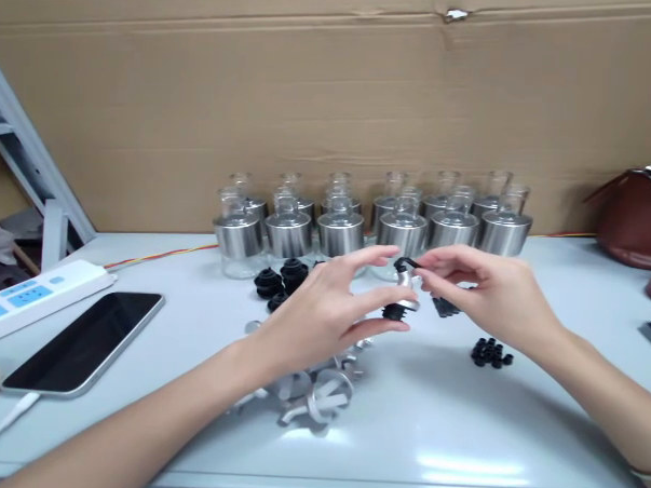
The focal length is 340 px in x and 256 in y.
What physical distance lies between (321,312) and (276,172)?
32.4cm

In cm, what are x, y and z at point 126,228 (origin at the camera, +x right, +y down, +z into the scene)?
(-34.1, -3.7, 58.8)

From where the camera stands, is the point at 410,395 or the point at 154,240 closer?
the point at 410,395

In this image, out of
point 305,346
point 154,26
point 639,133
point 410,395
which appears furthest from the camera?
point 639,133

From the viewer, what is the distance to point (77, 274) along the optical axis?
0.42m

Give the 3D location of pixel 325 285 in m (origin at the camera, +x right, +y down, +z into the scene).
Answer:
(0.000, 0.039, 0.245)

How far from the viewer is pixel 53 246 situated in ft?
1.75

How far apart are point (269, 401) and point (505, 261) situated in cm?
23.0

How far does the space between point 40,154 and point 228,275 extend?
345mm

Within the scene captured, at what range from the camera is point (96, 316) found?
661mm

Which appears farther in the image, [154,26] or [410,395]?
[154,26]

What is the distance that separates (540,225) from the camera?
526 millimetres

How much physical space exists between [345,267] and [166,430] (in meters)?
0.18

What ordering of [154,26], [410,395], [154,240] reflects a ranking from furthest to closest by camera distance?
[154,240]
[154,26]
[410,395]

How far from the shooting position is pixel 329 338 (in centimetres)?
23.7

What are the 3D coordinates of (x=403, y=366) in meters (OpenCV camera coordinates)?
(0.071, 0.145, 0.314)

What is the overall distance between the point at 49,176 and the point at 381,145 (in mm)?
482

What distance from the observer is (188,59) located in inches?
14.97

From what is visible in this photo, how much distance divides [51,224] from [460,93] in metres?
0.63

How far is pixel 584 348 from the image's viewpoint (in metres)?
0.23

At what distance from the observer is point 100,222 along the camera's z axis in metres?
0.58

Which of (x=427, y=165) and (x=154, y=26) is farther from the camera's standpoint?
(x=427, y=165)

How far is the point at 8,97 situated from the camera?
0.41 metres
